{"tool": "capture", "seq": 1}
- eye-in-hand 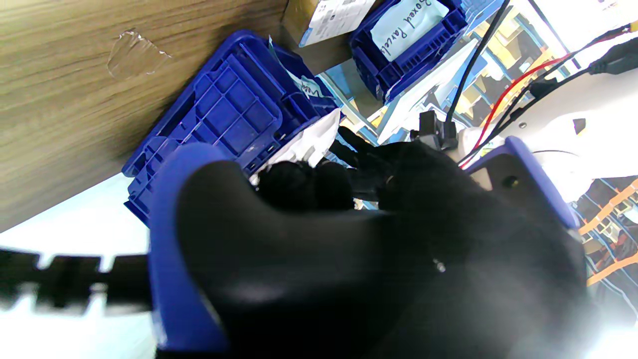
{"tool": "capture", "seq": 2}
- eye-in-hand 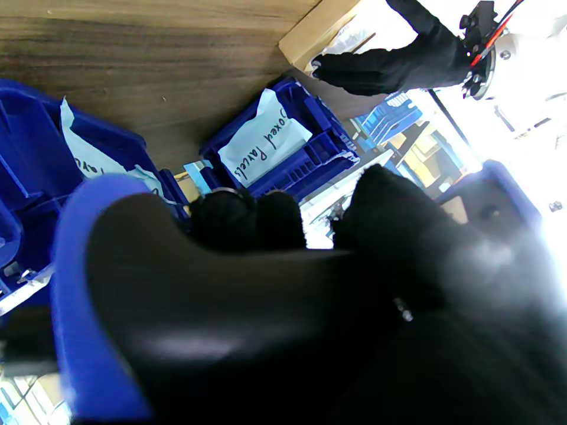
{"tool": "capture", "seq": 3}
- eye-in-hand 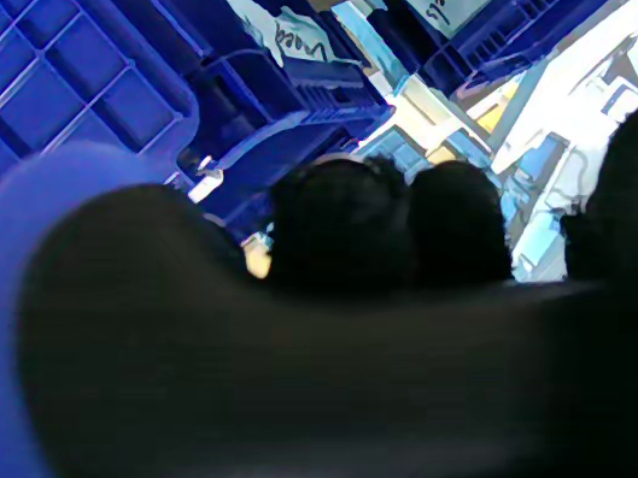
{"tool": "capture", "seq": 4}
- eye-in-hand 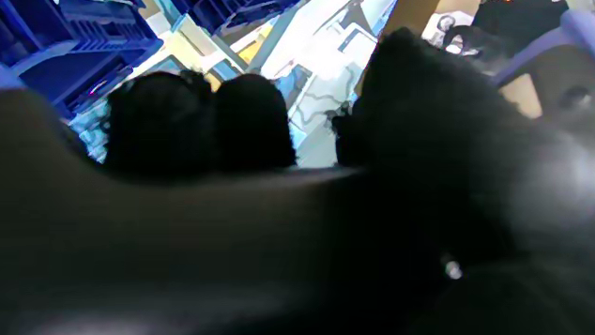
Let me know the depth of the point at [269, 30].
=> 76.6 centimeters.
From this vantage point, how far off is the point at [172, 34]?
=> 64.7 centimeters.
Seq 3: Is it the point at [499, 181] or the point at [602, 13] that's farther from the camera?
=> The point at [602, 13].
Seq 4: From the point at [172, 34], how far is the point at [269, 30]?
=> 17.4 centimeters.
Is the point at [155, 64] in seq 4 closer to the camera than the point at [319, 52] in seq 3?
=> No.
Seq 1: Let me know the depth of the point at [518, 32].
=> 103.8 centimeters.
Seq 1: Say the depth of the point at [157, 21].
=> 24.9 centimeters.
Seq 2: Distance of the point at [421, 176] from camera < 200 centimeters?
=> Yes.
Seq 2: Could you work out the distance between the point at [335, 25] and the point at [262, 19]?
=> 9.6 centimeters.
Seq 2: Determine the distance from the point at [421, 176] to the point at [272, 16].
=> 87.3 centimeters.
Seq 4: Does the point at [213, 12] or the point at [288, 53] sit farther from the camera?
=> The point at [288, 53].
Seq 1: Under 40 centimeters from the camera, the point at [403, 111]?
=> No.
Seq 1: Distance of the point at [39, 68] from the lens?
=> 21.6 centimeters.
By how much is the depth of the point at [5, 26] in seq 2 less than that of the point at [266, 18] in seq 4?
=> 57.1 centimeters.
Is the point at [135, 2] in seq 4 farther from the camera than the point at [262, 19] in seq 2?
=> Yes.
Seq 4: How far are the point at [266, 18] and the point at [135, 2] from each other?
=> 38.0 centimeters.
